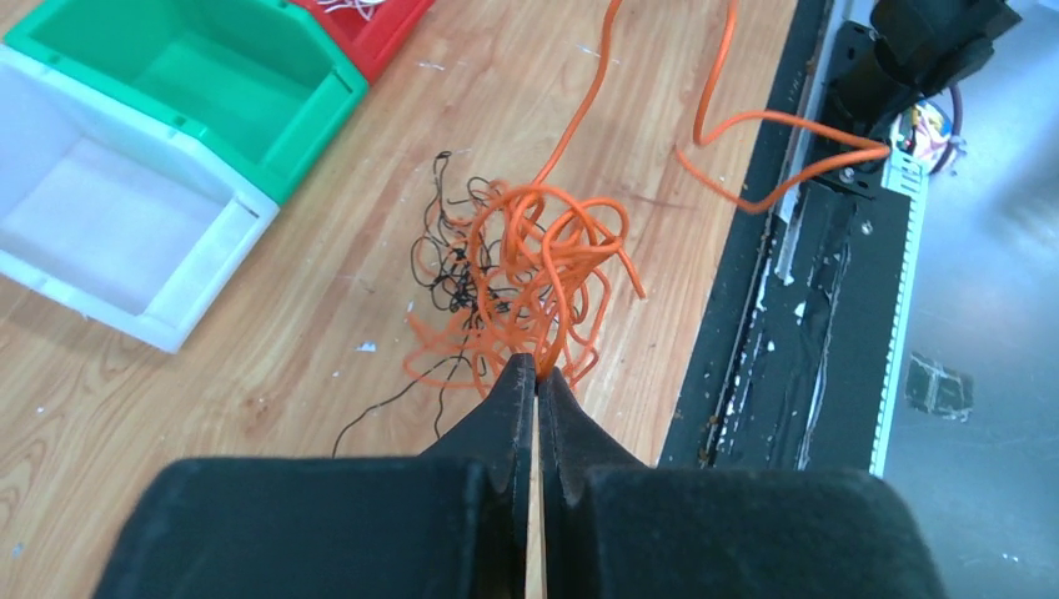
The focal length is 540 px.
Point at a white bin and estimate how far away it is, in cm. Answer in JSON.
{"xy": [134, 221], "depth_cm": 38.8}
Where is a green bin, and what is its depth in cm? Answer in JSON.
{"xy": [230, 68], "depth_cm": 43.6}
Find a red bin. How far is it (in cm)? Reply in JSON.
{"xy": [369, 38], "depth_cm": 41.4}
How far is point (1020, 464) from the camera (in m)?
0.42
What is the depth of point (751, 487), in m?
0.03
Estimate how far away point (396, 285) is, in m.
0.40
